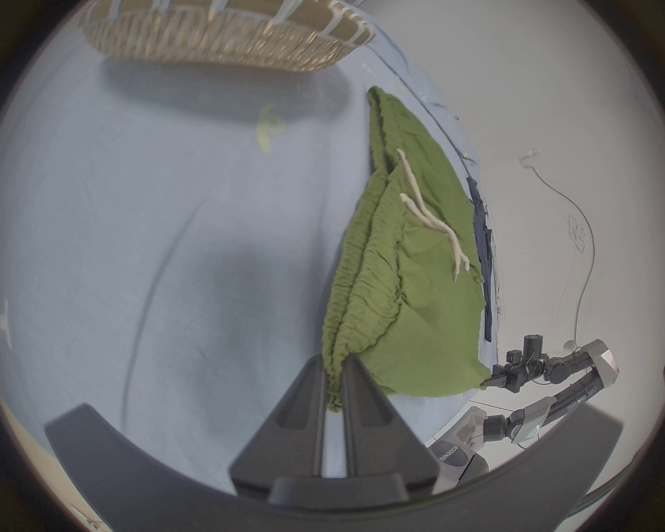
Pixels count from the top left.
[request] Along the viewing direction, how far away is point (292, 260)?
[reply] around 103mm
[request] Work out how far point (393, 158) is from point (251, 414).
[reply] around 228mm
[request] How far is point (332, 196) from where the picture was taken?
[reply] around 130mm
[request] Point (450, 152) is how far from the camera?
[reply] around 527mm
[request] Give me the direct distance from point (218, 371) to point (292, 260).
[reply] around 72mm
